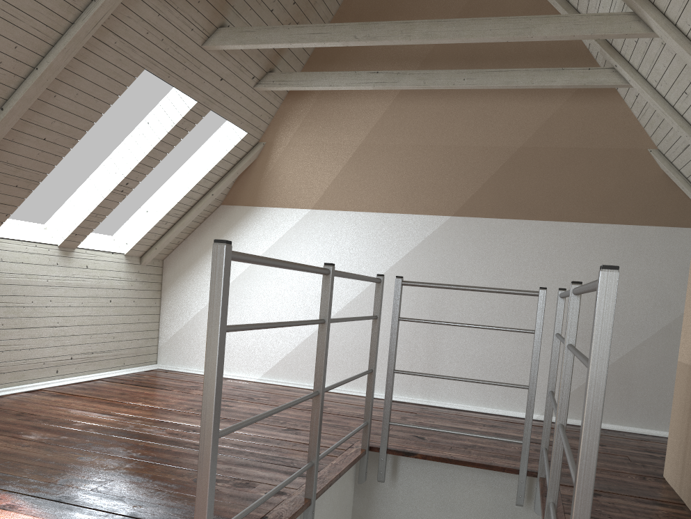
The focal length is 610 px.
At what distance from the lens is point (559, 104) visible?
11.9ft

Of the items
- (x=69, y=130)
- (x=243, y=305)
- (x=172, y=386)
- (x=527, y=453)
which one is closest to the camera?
(x=527, y=453)

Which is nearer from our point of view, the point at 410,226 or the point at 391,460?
the point at 391,460

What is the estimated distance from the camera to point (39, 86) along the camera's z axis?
105 inches

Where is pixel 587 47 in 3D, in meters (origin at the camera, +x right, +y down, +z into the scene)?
(1.29, -1.12, 3.43)

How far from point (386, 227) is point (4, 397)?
8.44ft

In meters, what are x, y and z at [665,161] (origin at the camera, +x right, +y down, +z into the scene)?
(1.83, -0.55, 3.58)

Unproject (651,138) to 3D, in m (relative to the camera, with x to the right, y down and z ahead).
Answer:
(1.73, -0.68, 3.57)

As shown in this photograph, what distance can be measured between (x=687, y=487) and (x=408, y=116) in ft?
8.43

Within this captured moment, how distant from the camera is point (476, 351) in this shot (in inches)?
161

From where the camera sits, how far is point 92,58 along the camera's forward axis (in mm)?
2798

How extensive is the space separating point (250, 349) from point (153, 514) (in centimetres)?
275

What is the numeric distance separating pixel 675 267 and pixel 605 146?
0.88 metres

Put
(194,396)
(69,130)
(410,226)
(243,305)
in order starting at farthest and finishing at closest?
(243,305) → (410,226) → (194,396) → (69,130)

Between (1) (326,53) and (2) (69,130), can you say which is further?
(1) (326,53)

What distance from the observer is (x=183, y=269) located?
4.76 metres

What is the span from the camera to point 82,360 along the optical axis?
3.96 meters

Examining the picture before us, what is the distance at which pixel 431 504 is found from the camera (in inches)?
122

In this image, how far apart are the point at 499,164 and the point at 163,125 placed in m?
2.02

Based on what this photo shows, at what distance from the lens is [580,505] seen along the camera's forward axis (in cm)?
111

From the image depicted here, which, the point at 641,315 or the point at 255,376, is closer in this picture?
the point at 641,315

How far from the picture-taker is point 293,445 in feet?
9.05

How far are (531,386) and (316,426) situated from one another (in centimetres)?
110
